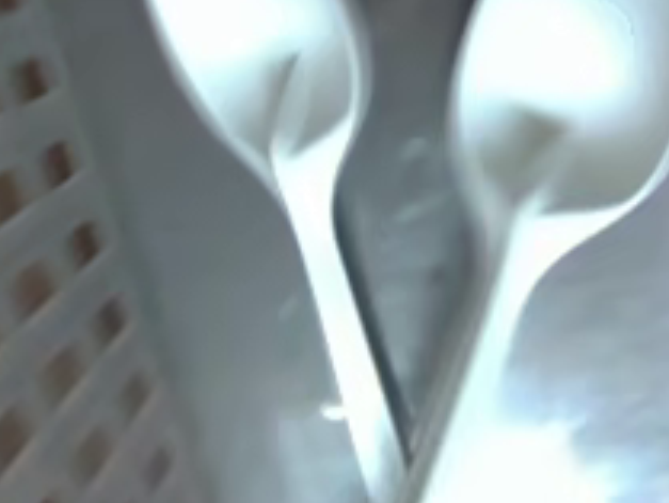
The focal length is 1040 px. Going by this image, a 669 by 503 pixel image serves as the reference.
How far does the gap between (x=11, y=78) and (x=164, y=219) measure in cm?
4.0

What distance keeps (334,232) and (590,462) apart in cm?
6.5

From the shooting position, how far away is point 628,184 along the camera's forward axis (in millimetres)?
156

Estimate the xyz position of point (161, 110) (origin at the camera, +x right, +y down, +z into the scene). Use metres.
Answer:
(-0.029, -0.024, 0.179)

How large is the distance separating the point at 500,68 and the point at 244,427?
0.270 ft

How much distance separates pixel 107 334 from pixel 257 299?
0.096 feet

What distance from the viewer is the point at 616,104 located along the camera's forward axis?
15.7cm

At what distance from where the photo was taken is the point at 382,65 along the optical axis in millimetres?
172

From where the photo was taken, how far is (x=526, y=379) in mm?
187

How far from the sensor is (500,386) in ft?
0.62

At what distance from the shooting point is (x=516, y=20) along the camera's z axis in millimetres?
158

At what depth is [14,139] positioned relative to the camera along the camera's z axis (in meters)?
0.15

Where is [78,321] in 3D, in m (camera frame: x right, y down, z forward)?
(-0.039, 0.011, 0.160)

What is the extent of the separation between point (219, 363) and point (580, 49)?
8.6 centimetres

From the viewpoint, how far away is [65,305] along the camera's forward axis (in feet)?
0.52

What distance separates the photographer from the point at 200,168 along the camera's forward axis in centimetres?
18.1

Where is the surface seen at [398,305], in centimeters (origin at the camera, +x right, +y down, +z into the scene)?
(1.2, 1.0, 18.6)
